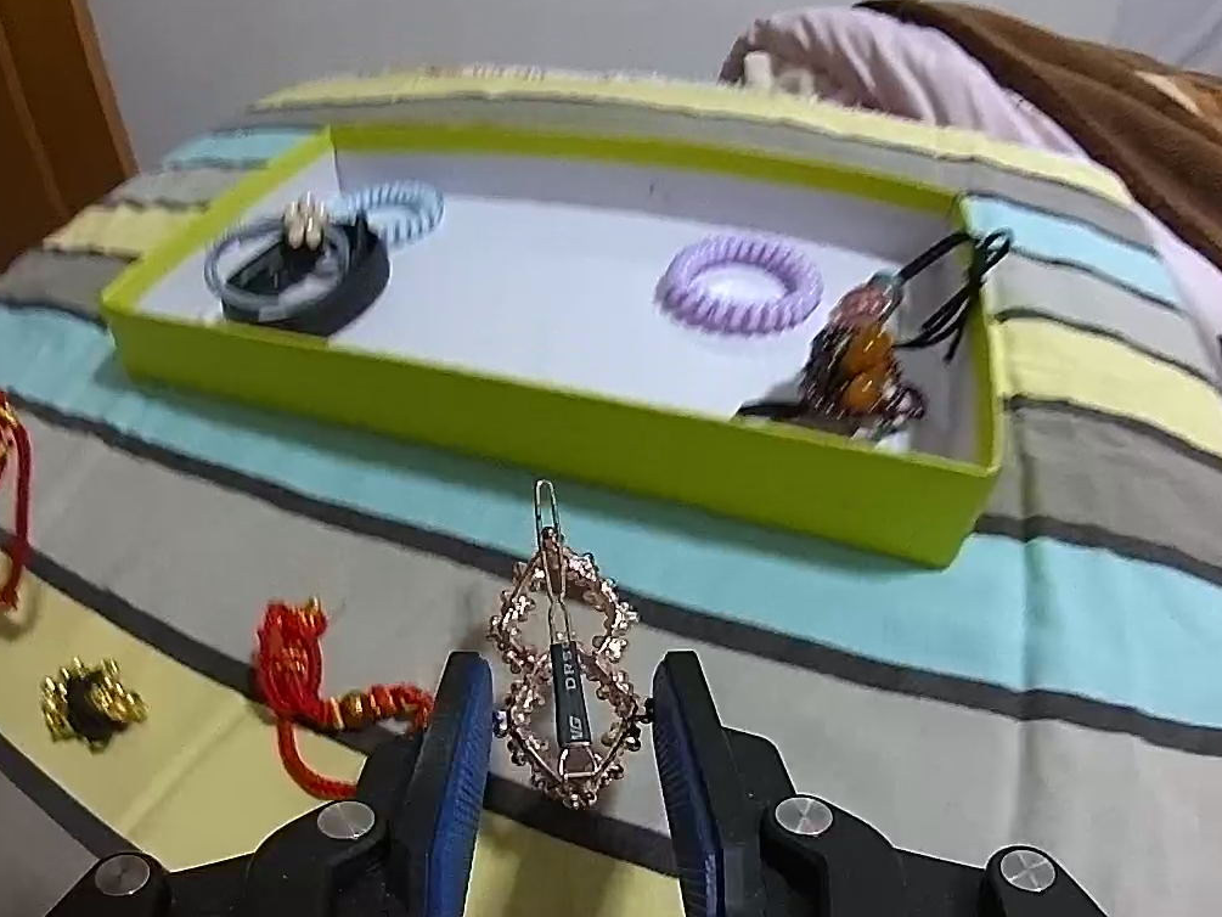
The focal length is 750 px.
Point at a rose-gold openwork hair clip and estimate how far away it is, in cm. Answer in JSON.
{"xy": [573, 766], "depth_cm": 12.0}
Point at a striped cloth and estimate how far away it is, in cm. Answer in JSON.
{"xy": [1087, 690], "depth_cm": 13.8}
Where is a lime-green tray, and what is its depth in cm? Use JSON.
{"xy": [905, 502], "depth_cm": 15.7}
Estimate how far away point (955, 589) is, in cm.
16.3
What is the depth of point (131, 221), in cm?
34.9
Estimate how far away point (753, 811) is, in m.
0.082
